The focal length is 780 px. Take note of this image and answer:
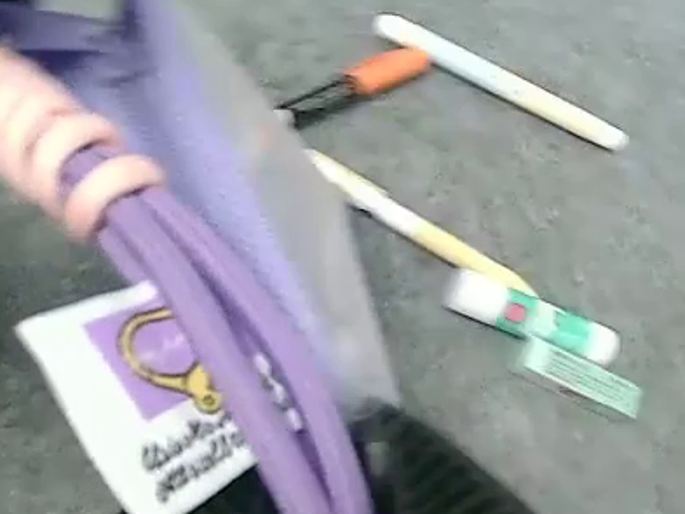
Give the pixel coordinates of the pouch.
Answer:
[190, 218]

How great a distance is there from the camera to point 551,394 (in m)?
0.36

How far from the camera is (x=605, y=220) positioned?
39.9 cm

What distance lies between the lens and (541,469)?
34.3 cm

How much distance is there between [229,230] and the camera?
126 millimetres

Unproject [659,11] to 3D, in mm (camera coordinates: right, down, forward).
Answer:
(186, -144, 460)

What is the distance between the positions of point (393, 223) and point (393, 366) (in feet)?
0.22

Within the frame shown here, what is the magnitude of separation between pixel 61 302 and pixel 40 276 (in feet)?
0.04

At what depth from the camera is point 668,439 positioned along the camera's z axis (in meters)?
0.37

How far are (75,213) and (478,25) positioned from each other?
0.35m

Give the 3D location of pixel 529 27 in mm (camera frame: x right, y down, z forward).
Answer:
(101, -124, 425)

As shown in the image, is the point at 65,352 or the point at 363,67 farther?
the point at 363,67

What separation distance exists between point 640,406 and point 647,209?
107mm

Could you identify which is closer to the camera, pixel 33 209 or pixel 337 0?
pixel 33 209

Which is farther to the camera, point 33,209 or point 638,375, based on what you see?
point 638,375

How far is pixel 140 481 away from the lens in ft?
0.32

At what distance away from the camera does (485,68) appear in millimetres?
394

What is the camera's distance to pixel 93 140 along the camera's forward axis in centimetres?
11.6
